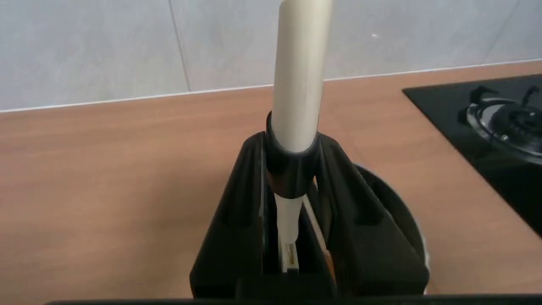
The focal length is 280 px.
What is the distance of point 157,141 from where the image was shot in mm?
531

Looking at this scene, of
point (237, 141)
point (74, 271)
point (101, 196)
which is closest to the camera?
point (74, 271)

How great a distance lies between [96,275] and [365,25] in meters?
0.728

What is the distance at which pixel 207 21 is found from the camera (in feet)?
1.906

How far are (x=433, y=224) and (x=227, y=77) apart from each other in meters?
0.539

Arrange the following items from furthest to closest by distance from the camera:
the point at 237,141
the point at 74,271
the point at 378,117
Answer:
the point at 378,117 → the point at 237,141 → the point at 74,271

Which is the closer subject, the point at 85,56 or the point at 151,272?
the point at 151,272

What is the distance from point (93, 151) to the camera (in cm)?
50.3

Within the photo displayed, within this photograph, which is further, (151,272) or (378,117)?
(378,117)

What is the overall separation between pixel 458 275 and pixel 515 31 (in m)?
0.814

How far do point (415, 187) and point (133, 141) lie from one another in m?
0.529

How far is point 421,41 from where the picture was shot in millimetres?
734

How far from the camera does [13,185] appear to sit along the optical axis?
0.441m

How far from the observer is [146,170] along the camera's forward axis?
477mm

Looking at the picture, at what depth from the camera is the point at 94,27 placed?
54.2 centimetres

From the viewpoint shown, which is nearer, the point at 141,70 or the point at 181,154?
the point at 181,154

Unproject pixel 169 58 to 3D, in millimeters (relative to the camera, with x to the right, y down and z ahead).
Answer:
(-225, -223, 622)

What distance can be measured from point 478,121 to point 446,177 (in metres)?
0.218

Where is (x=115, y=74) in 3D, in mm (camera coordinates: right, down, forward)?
(-349, -187, 622)

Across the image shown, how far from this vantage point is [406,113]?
65.1 centimetres

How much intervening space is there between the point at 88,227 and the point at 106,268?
7.7 centimetres

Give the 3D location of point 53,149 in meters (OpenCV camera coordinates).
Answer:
(-0.396, -0.013, 0.502)

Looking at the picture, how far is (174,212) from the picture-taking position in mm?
421
